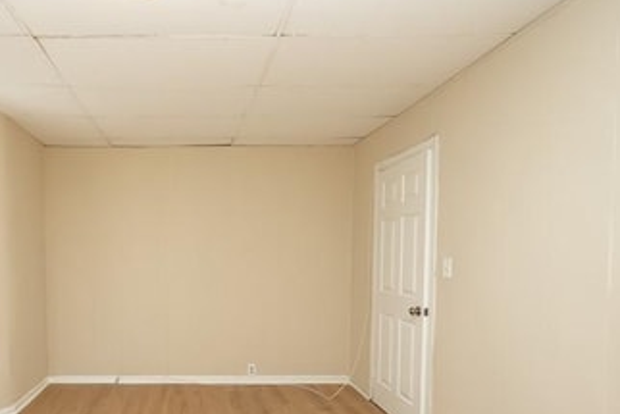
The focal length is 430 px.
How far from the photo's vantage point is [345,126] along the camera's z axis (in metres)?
4.14

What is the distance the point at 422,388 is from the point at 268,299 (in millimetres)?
1795

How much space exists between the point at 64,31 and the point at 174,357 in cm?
319

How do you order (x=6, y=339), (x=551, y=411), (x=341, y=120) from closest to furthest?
(x=551, y=411) → (x=6, y=339) → (x=341, y=120)

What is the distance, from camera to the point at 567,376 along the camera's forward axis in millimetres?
2126

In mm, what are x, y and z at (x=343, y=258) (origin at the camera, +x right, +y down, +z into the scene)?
(281, 585, 4698)

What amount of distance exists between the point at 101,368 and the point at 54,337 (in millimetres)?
584

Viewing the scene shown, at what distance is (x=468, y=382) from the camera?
2.75 m

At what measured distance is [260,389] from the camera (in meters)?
4.08

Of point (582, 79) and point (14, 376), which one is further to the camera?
point (14, 376)

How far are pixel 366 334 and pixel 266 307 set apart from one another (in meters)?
1.01

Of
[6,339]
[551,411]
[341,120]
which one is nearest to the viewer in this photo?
[551,411]

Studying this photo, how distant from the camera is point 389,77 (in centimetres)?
310

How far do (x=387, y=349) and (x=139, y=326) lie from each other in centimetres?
240

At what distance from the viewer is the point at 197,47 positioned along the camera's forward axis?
2377mm

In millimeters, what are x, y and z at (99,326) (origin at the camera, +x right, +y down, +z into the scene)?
(-2186, 1232, 3953)

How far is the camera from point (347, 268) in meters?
4.70

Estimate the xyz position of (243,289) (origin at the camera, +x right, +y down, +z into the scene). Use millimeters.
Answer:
(-723, 881, 4386)

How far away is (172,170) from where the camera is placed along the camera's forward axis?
434 cm

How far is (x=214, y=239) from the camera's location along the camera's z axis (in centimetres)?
437

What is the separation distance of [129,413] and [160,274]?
147cm

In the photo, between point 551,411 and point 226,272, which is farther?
point 226,272

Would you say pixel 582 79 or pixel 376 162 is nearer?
pixel 582 79
